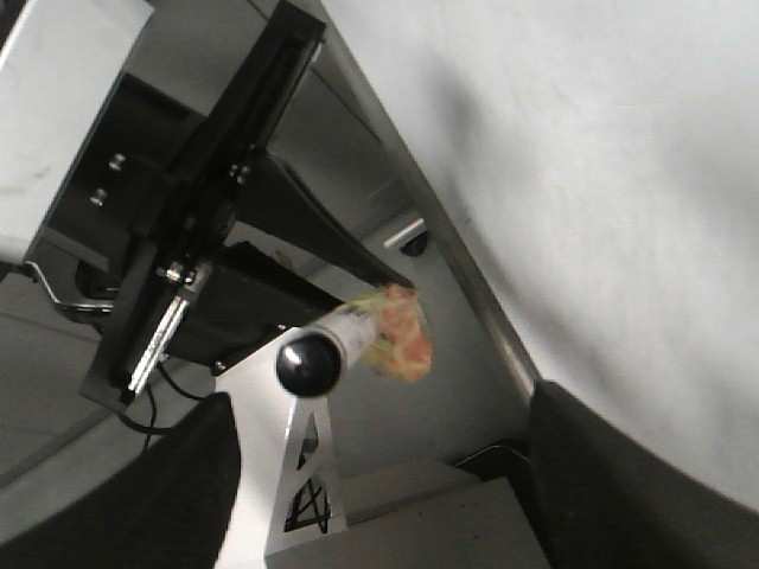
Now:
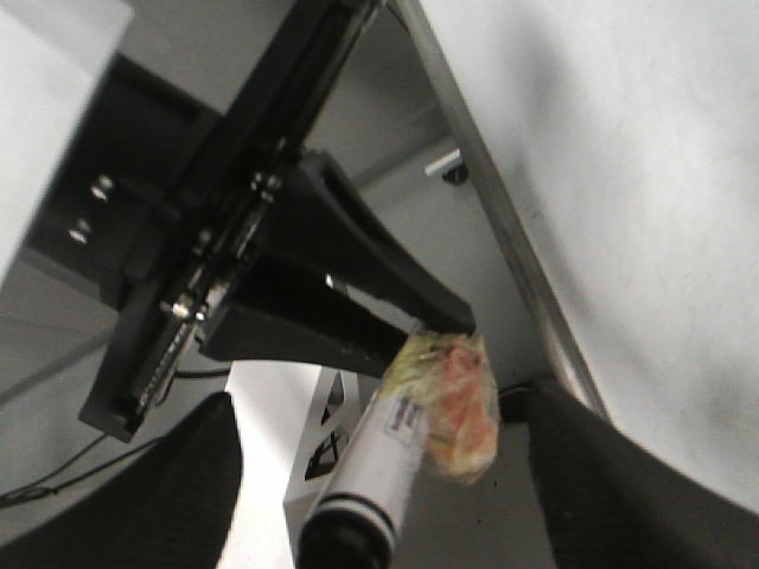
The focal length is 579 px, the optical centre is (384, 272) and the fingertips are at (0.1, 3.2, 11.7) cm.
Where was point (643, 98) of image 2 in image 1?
[528, 104]
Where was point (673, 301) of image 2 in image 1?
[570, 258]
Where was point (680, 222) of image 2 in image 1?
[565, 193]
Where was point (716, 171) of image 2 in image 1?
[583, 146]
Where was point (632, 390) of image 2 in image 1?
[554, 346]
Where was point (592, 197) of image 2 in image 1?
[505, 192]
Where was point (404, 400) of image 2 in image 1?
[353, 306]
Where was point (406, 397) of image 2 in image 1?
[355, 306]
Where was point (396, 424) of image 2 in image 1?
[347, 313]
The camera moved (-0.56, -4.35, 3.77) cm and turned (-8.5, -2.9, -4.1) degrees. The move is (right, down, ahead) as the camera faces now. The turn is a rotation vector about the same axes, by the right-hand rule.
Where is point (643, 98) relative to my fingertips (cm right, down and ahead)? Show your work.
In image 1: (528, 104)
Lens distortion: small
Corrected for the turn = (528, 104) rotated by (8.5, 2.9, 4.1) degrees = (584, 16)
Parallax in y = 16 - 98 = -82 px
Pixels from centre = 16 - 272 = -256 px
Depth = (focal length * move down - pixels from centre * move ahead) / parallax = (579 * (-4.35) - (-256) * 3.77) / (-82) = (-2518.65 - (-965.12)) / (-82) = -1553.53 / (-82) = 18.9 cm
Right of the camera = (x - centre x) * depth / focal length = (643 - 384) * 18.9 / 579 = 8.5 cm
Down from the camera = (y - centre y) * depth / focal length = (98 - 272) * 18.9 / 579 = -5.7 cm
From the fingertips = (right, down, depth) - fingertips = (8.5, -5.7, 18.9) - (0.1, 3.2, 11.7) = (8.4, -8.9, 7.2) cm
Between the fingers? no
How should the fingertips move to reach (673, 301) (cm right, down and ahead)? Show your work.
In image 1: (570, 258)
Lens distortion: small
Corrected for the turn = (570, 258) rotated by (8.5, 2.9, 4.1) degrees = (609, 185)
Parallax in y = 185 - 301 = -116 px
Pixels from centre = 185 - 272 = -87 px
Depth = (focal length * move down - pixels from centre * move ahead) / parallax = (579 * (-4.35) - (-87) * 3.77) / (-116) = (-2518.65 - (-327.99)) / (-116) = -2190.66 / (-116) = 18.9 cm
Right of the camera = (x - centre x) * depth / focal length = (673 - 384) * 18.9 / 579 = 9.4 cm
Down from the camera = (y - centre y) * depth / focal length = (301 - 272) * 18.9 / 579 = 0.9 cm
From the fingertips = (right, down, depth) - fingertips = (9.4, 0.9, 18.9) - (0.1, 3.2, 11.7) = (9.3, -2.3, 7.2) cm
Between the fingers? no
